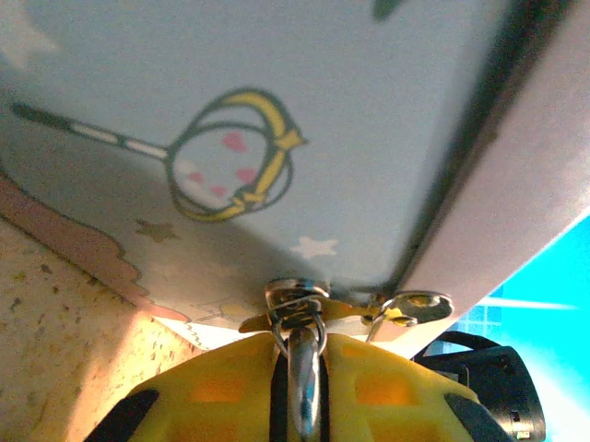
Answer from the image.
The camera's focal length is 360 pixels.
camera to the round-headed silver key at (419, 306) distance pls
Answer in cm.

approx. 7.4 centimetres

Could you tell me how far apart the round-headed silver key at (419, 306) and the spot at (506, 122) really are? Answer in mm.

approx. 45 millimetres

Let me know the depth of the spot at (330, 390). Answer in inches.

approx. 2.6 inches

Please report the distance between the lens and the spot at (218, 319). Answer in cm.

approx. 10.2 centimetres

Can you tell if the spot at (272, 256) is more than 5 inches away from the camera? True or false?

false

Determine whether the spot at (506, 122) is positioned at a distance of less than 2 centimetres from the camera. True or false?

false

